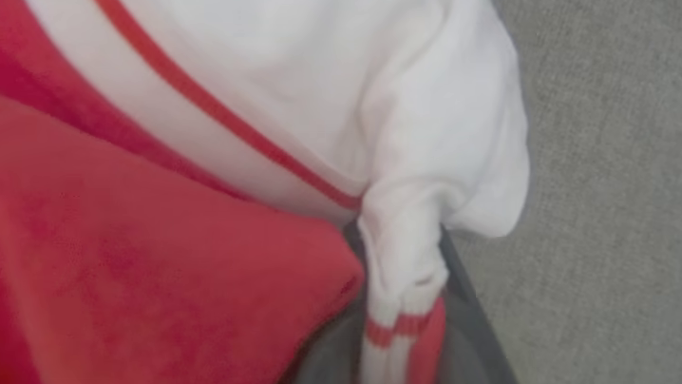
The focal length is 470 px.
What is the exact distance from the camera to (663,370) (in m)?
0.116

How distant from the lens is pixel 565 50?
12.3 cm

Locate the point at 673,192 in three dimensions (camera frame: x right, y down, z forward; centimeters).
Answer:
(9.7, 0.0, 12.3)

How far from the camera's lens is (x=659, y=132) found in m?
0.124

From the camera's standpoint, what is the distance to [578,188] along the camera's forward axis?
0.118 m

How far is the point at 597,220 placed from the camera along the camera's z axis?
0.118m

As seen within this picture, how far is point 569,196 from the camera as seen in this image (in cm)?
11.7

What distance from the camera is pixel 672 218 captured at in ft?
0.400

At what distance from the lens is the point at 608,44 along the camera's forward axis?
125mm

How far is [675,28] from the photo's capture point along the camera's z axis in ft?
0.426
